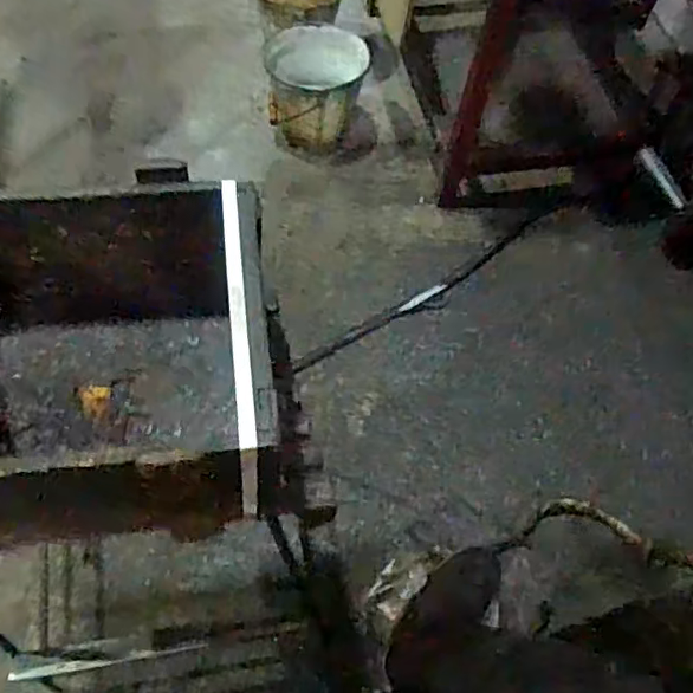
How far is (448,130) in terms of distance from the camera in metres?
1.69

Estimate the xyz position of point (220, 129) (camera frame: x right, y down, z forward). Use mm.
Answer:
(-332, -572, 1768)

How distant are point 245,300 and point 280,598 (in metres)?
0.86

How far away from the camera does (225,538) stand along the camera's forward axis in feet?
4.01

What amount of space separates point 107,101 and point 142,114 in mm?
117

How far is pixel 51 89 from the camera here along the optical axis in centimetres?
182.2

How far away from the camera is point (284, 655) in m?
1.15

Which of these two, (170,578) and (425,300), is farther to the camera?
(425,300)

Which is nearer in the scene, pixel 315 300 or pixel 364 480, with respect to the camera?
pixel 364 480

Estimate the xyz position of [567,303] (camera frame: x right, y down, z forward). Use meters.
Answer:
(0.514, -0.101, 1.563)

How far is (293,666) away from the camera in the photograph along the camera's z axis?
1.14 meters

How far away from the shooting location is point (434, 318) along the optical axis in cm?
149.6

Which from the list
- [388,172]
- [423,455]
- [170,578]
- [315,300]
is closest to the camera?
[170,578]

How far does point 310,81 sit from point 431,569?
1.19 meters

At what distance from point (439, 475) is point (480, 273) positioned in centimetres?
49.3

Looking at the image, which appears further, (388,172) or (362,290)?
(388,172)

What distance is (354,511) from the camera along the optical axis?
1.27 m

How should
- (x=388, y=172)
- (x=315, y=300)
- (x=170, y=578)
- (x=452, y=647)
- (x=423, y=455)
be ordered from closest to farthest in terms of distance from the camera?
1. (x=452, y=647)
2. (x=170, y=578)
3. (x=423, y=455)
4. (x=315, y=300)
5. (x=388, y=172)

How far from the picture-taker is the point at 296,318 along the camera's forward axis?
1.47 meters

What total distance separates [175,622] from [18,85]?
1.48 metres

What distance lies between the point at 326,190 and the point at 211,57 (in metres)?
0.57

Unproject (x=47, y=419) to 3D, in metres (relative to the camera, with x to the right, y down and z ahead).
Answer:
(-0.257, 0.063, 0.578)

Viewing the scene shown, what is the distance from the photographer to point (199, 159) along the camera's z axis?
172.4 centimetres
